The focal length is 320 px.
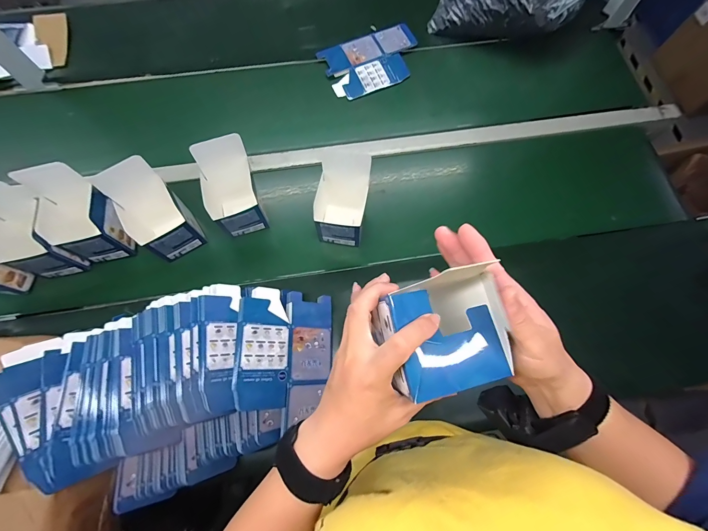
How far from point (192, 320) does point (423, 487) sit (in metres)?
0.372

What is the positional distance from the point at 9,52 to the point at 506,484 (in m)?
1.085

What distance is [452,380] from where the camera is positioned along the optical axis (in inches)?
9.40

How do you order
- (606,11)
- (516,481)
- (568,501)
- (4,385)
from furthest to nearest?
1. (606,11)
2. (4,385)
3. (516,481)
4. (568,501)

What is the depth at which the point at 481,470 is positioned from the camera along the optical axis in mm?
237

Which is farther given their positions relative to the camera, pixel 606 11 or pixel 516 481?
pixel 606 11

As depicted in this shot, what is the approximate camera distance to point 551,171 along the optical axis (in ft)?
2.219

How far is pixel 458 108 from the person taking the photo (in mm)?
809

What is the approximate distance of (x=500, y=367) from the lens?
0.812 ft

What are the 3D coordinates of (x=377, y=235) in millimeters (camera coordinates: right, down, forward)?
(49, -65, 689)

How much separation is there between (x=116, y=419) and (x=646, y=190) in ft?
3.302

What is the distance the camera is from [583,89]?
88.3 centimetres

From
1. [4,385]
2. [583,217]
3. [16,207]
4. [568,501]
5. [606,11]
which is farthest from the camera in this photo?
[606,11]

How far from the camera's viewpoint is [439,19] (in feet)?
2.515

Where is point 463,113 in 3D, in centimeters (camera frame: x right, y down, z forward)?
(27.8, -38.6, 81.5)

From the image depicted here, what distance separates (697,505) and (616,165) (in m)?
0.624

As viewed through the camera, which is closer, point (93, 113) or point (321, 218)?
point (321, 218)

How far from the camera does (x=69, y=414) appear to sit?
408 millimetres

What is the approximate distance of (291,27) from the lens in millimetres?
857

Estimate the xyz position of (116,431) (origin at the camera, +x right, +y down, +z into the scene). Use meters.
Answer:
(-0.302, 0.211, 0.407)

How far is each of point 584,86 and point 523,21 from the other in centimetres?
30.9

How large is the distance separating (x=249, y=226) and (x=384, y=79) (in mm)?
467

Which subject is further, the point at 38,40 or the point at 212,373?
the point at 38,40
